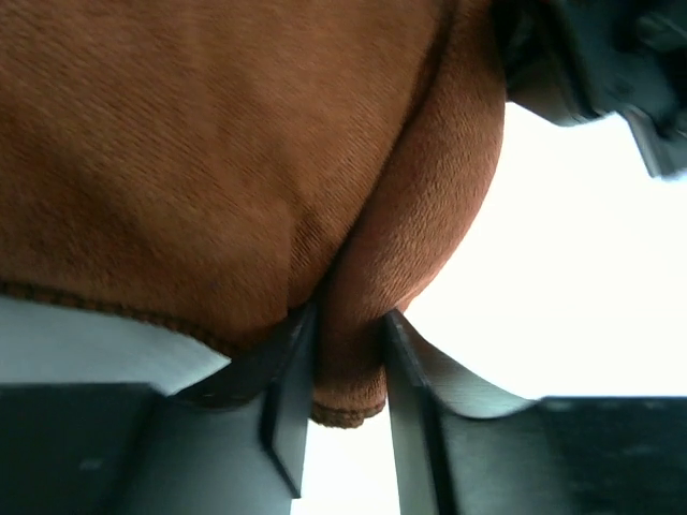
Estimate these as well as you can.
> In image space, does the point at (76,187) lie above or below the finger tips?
above
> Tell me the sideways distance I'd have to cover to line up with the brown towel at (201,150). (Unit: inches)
1.3 inches to the left
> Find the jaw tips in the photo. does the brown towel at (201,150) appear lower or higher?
higher
